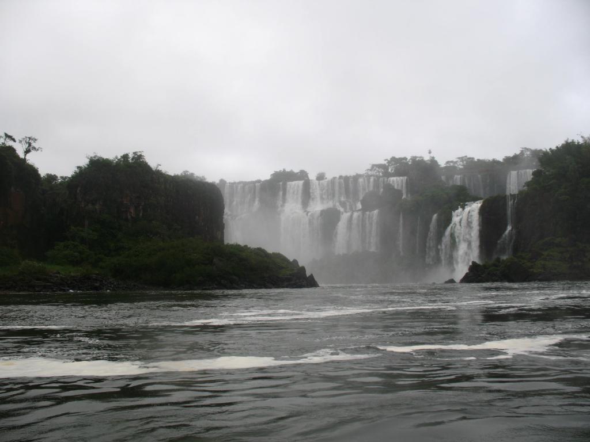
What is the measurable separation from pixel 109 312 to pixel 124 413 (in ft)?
54.7

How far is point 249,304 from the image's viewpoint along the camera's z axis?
2680 cm

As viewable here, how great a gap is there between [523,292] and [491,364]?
3148cm

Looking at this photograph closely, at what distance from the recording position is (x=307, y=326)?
45.9 feet

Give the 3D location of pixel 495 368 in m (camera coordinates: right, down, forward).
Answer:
(2.90, 2.14, 7.16)

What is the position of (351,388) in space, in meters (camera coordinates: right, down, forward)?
(0.68, 2.02, 5.95)

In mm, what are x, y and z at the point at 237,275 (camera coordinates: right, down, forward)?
(-7605, 7151, 64875)

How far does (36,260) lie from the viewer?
59.6 metres

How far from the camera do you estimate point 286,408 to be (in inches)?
199

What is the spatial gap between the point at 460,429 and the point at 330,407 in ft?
4.37

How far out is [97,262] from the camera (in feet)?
217

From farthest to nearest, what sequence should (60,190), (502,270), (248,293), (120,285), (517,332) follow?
(60,190)
(502,270)
(120,285)
(248,293)
(517,332)

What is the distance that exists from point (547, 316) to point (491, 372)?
410 inches

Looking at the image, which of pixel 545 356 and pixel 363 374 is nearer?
pixel 363 374

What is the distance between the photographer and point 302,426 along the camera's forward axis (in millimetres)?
4422

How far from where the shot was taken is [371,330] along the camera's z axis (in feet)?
41.9

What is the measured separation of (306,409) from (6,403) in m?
3.26

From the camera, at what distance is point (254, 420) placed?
458 centimetres

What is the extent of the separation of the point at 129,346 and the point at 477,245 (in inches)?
3027

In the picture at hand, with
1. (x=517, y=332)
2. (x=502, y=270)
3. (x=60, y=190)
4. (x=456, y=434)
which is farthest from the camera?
(x=60, y=190)

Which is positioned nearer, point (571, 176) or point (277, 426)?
point (277, 426)

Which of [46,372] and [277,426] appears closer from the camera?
[277,426]

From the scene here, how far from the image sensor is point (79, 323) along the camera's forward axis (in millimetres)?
15516
